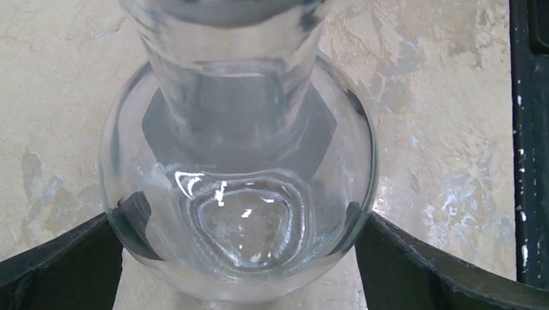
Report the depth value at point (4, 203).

24.7 centimetres, roughly.

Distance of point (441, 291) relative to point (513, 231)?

~20.8 centimetres

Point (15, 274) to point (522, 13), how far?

About 38.1 centimetres.

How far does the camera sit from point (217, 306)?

It's roughly 23.1 centimetres from the lens.

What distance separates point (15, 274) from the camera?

Approximately 8.3 centimetres.

